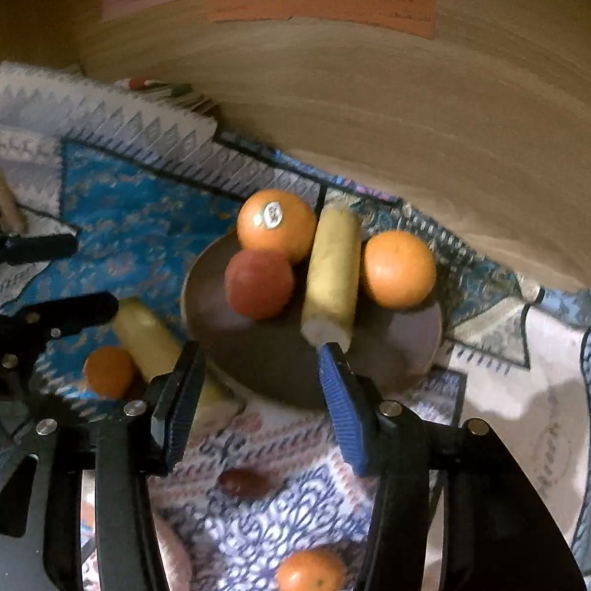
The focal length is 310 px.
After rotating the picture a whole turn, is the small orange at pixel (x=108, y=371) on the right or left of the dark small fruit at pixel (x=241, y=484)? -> Left
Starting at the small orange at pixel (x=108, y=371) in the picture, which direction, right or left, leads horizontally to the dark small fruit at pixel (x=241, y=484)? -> Right
